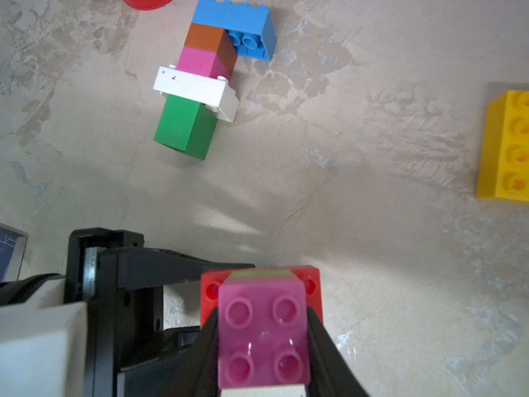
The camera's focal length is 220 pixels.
alignment offset from the tool axis to the yellow eight-stud oblong brick at (527, 148) ... 16 cm to the right and 5 cm up
left-right and up-down from the tool axis to the white oblong brick at (190, 86) ... 6 cm to the left and 8 cm up
Gripper-view vertical move to the brown square brick at (205, 38) ... Up
fingertip proximity the paler pink square brick at (197, 62) or the dark green brick at (183, 127) ... The dark green brick
the sky-blue oblong brick at (232, 17) offset left or right of the gripper ... 3 cm to the left
gripper approach offset of the sky-blue oblong brick at (232, 17) ... 15 cm
fingertips to the white oblong brick at (190, 86) along approach axis ... 14 cm
